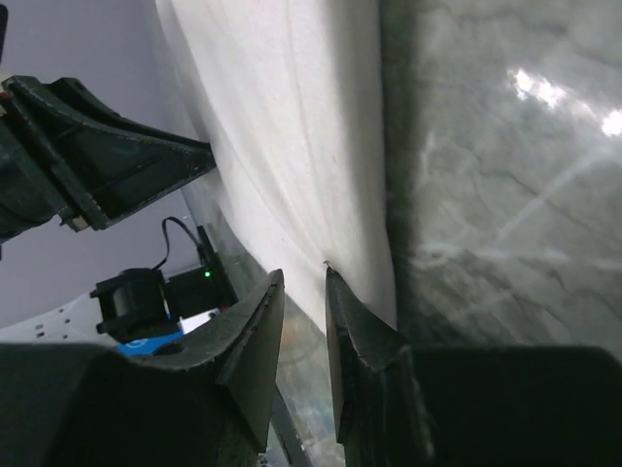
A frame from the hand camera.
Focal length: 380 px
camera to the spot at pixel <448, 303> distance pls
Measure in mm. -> 95 mm from the camera.
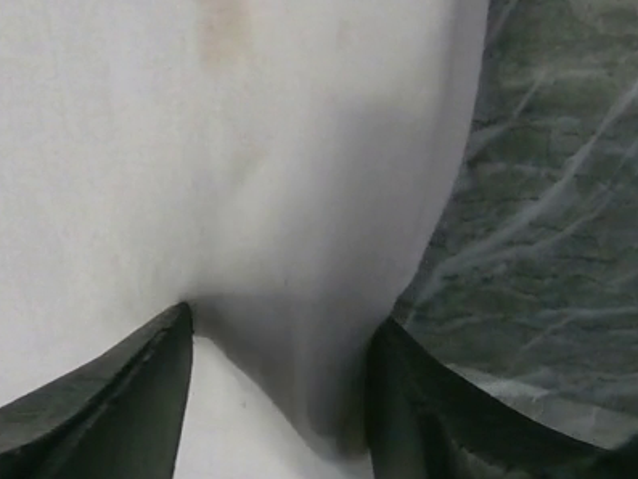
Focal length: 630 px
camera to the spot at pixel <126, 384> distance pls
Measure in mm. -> 96 mm from the camera.
